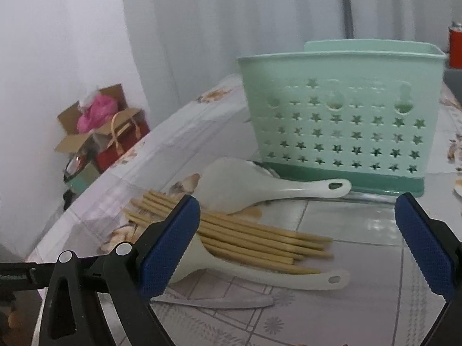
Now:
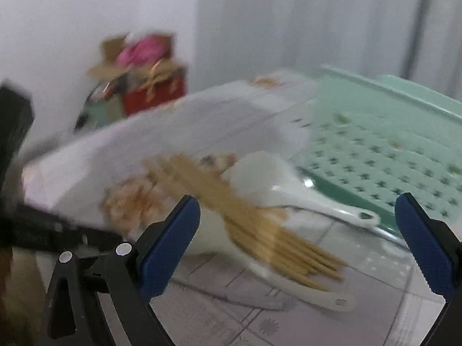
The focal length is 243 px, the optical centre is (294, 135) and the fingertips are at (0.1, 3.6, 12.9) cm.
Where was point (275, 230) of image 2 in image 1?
[252, 230]
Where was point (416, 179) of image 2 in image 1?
[369, 131]
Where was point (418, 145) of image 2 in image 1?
[357, 96]
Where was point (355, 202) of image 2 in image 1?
[320, 175]
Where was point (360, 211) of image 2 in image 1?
[328, 182]
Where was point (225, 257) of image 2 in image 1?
[214, 270]
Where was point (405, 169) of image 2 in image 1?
[355, 125]
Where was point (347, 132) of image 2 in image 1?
[284, 111]
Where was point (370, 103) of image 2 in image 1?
[292, 75]
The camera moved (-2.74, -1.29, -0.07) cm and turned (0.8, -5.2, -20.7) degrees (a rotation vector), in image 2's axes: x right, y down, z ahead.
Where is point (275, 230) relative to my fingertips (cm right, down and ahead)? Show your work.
In image 1: (252, 230)
Lens distortion: too large to triangulate
Depth by eye ≈ 19.3 cm
Right of the camera ≈ -1.6 cm
Down from the camera ≈ 8.0 cm
From the fingertips = (right, down, depth) − fingertips = (-1.6, 8.0, 19.3) − (0.1, 3.6, 12.9) = (-1.7, 4.4, 6.4) cm
Between the fingers? no
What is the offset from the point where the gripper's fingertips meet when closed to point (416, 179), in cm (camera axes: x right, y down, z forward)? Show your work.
In image 1: (369, 131)
Lens distortion: too large to triangulate
Depth by eye ≈ 16.6 cm
Right of the camera ≈ 9.2 cm
Down from the camera ≈ 3.3 cm
From the fingertips = (right, down, depth) − fingertips = (9.2, 3.3, 16.6) − (0.1, 3.6, 12.9) = (9.1, -0.3, 3.7) cm
Between the fingers? no
